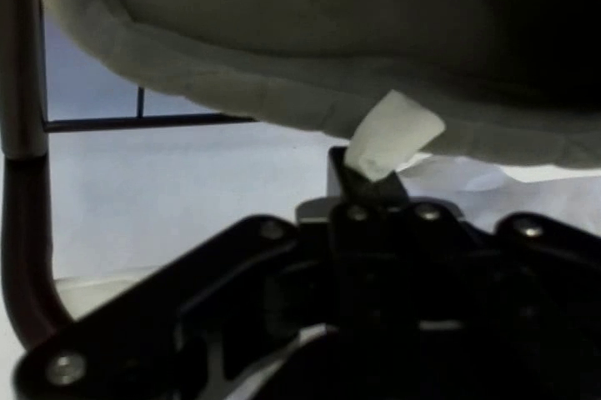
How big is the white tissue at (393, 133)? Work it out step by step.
Real size ≈ 2.4 cm
Endpoints: (356, 171), (421, 106)
Size in the image = √((421 - 356)² + (171 - 106)²) = 92 px
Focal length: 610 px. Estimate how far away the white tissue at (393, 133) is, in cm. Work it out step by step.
Distance = focal length × real size / size in the image = 610 × 2.4 / 92 = 15.9 cm
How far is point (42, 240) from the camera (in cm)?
18.1
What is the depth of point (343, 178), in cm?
14.9
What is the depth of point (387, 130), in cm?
15.4
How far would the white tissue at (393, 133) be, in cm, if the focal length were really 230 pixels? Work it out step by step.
Distance = focal length × real size / size in the image = 230 × 2.4 / 92 = 6.0 cm
